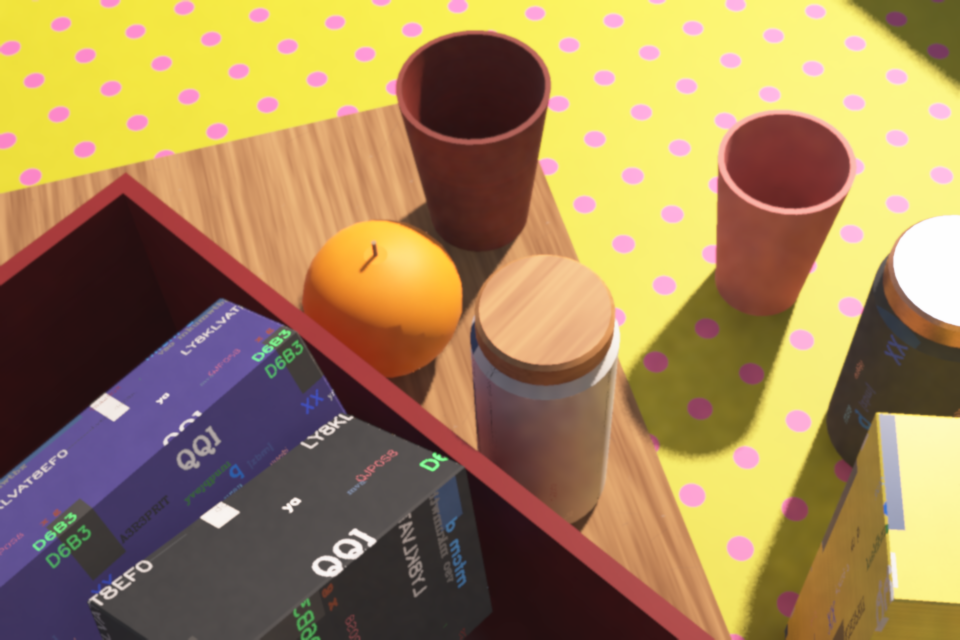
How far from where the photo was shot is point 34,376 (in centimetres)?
66.3

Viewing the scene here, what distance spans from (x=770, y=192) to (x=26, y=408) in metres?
0.398

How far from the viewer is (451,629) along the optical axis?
1.681 feet

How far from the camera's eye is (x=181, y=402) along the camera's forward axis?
1.672ft

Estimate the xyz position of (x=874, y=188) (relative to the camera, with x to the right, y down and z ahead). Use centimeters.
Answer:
(22.7, -7.6, 78.0)

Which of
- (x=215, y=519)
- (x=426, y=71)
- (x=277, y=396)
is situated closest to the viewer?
(x=215, y=519)

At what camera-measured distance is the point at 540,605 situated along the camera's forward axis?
0.598m

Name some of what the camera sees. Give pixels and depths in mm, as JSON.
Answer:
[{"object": "cup", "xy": [475, 106], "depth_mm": 747}]

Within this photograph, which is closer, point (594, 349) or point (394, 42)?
point (594, 349)

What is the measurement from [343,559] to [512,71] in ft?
1.130

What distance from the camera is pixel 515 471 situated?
2.016 ft

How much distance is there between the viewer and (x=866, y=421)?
639 millimetres

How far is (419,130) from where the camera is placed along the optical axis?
67.5 centimetres

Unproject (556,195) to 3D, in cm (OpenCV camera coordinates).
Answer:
(4.4, -7.2, 78.4)

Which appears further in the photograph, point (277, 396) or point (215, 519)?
point (277, 396)

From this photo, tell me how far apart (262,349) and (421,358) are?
173 mm

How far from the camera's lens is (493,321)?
0.554m

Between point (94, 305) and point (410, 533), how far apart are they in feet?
0.869
